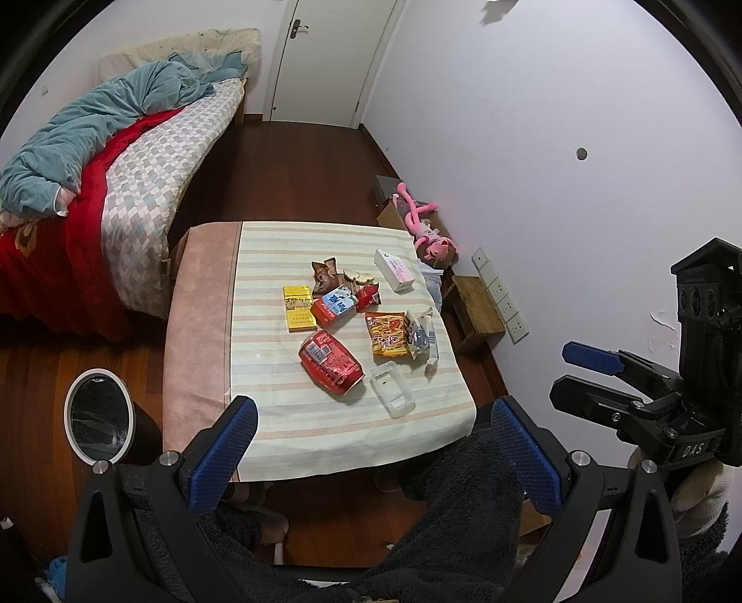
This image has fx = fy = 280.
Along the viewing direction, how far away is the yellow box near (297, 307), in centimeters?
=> 54.4 cm
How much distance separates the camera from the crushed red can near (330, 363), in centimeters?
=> 45.7 cm
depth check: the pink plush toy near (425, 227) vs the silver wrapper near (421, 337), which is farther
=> the pink plush toy
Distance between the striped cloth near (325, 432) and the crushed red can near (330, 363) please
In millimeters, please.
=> 117 mm
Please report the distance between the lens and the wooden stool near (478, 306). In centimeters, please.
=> 108.2 cm
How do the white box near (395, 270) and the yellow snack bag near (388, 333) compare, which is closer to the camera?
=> the yellow snack bag
